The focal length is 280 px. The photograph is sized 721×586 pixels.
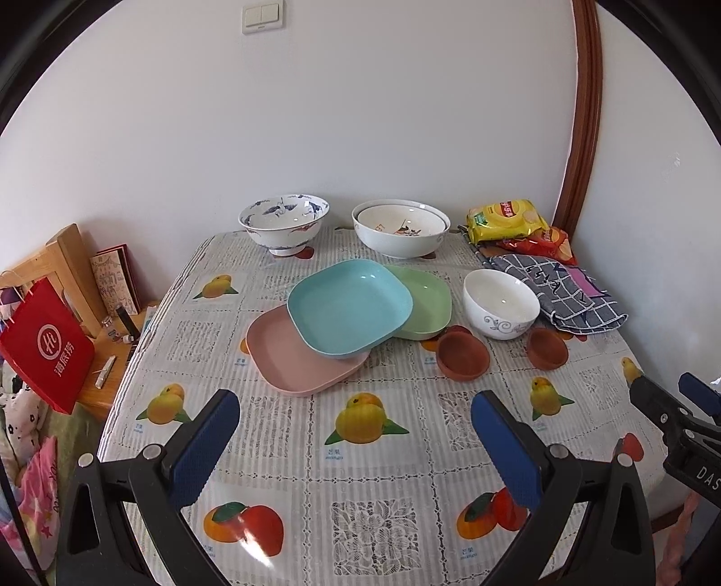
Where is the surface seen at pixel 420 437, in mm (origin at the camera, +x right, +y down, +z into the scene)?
(68, 131, 268)

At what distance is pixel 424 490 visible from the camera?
0.224m

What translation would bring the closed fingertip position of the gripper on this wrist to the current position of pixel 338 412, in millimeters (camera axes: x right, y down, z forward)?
(-20, 74, 161)

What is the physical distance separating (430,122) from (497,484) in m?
0.658

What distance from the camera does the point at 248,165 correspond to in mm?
524

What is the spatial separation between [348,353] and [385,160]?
46.7cm

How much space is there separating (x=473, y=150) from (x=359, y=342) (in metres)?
0.543

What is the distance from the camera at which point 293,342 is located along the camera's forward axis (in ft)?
1.156

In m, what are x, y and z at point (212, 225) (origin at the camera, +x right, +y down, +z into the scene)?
(-0.359, -0.220, 0.599)

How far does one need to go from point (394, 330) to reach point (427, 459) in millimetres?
144

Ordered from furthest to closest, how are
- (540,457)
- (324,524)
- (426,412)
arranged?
(426,412) → (324,524) → (540,457)

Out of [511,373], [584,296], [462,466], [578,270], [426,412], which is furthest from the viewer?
[578,270]

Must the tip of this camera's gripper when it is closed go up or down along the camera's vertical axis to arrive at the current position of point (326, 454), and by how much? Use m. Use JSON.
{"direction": "down", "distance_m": 0.107}

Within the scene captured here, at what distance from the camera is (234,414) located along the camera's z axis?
99mm

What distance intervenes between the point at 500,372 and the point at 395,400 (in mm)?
152

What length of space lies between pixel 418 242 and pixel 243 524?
1.541 feet

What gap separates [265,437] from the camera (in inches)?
10.37

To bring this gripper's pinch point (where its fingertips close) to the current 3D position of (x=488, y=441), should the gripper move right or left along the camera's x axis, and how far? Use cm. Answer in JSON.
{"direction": "right", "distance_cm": 5.1}

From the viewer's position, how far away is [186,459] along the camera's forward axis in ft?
0.209

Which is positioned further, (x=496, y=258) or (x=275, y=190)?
(x=275, y=190)

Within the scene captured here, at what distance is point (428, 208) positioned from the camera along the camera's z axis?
0.566 meters

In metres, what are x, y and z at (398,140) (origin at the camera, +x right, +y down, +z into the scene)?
(0.092, -0.379, 0.519)

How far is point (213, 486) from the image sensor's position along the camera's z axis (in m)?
0.213

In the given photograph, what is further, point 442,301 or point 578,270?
point 578,270

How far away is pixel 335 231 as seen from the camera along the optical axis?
0.608 metres

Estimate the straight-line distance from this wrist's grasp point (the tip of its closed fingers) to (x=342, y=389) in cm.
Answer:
19.1

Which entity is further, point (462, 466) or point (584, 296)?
point (584, 296)
